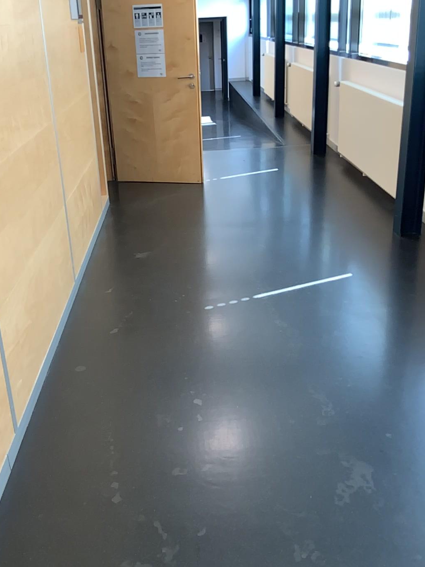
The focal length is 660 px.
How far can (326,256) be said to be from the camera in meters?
4.53

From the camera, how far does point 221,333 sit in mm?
3474

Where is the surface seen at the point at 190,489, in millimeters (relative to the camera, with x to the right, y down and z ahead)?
(-78, 733, 2340)

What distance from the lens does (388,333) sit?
3415mm

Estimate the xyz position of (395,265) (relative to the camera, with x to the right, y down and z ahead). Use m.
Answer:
(1.19, -0.12, 4.34)

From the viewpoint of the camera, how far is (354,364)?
3.12 meters

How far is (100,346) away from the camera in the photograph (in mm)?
3377

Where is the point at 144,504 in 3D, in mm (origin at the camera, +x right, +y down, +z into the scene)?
(-237, 767, 2270)

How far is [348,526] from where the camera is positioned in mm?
2136

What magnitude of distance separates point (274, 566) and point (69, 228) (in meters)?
2.52

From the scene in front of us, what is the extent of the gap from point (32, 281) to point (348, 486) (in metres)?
1.61

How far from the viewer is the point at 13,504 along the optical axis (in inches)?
89.2

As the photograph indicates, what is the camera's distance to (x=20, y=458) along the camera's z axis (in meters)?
2.50

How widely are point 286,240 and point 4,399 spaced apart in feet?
9.43

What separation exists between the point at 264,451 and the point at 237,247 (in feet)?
7.91

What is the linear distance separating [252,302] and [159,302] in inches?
21.6

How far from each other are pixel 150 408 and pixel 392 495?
41.9 inches

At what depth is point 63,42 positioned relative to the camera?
13.3 feet
